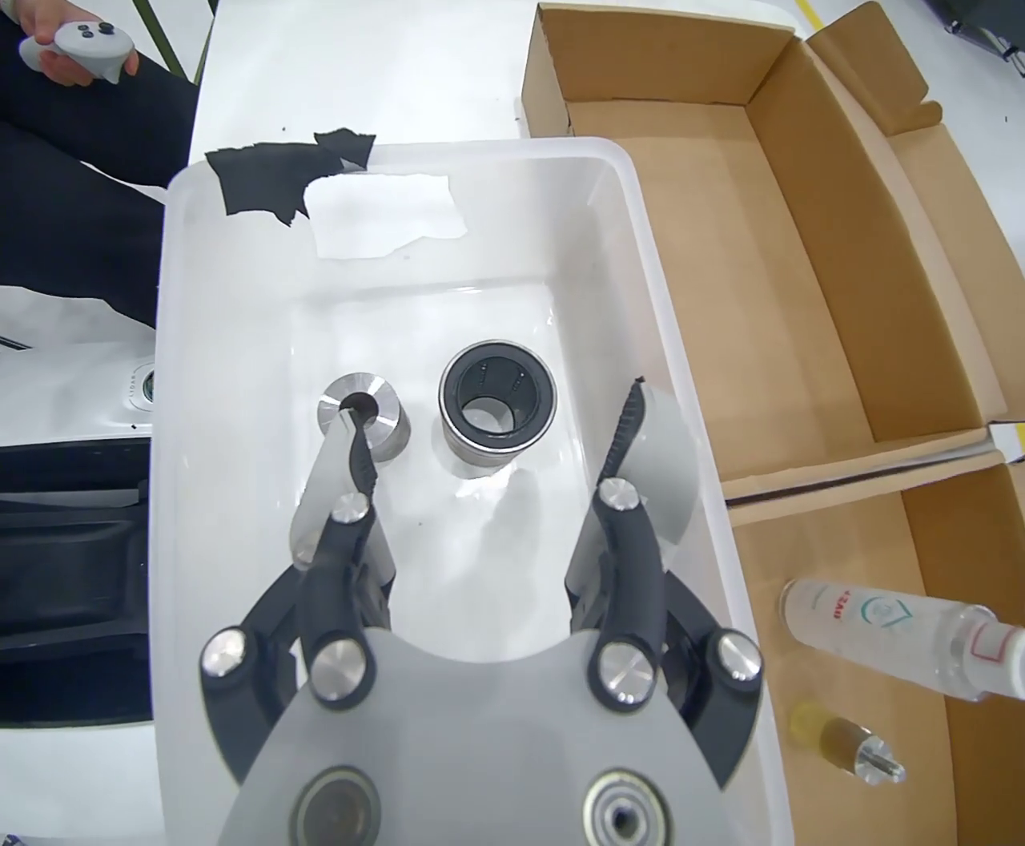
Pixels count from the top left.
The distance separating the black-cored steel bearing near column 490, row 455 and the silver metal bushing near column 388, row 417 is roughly 50 mm.
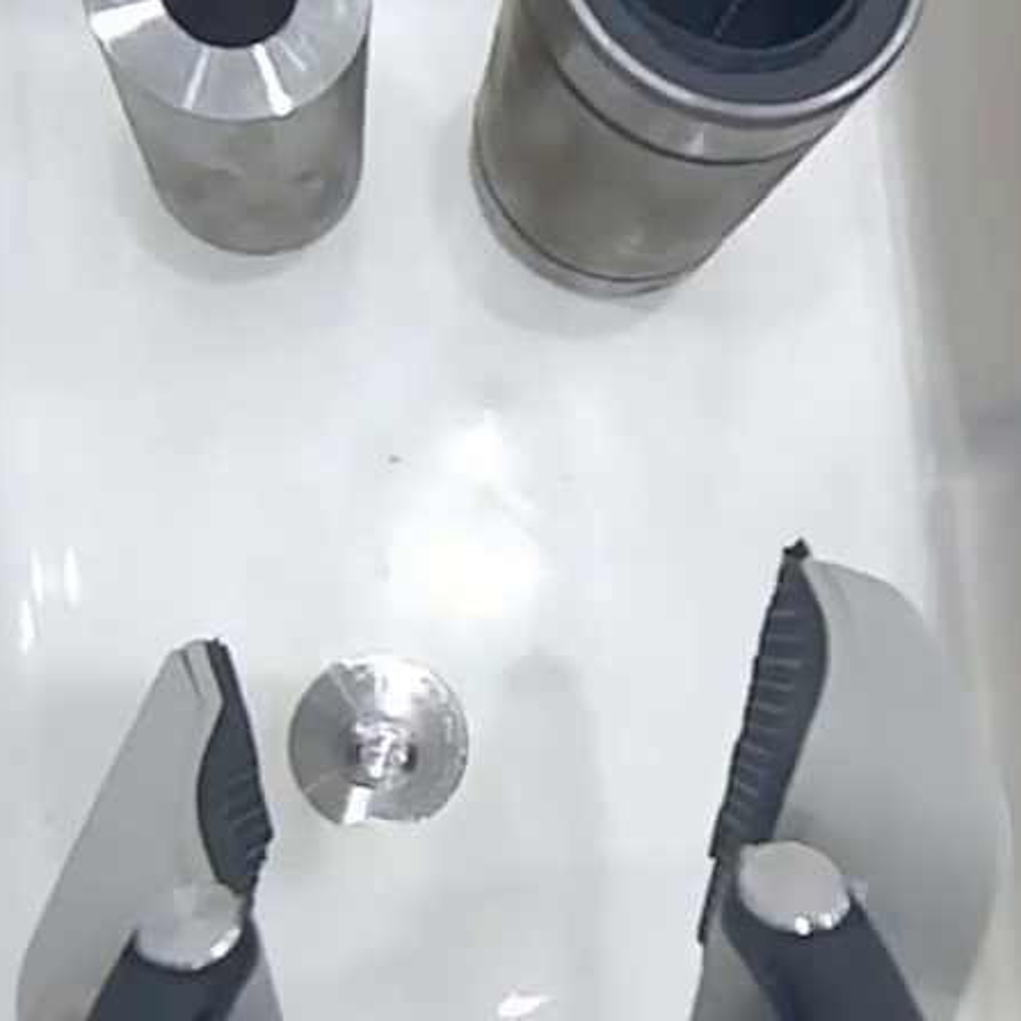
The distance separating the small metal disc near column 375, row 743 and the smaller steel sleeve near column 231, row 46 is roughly 108 mm.
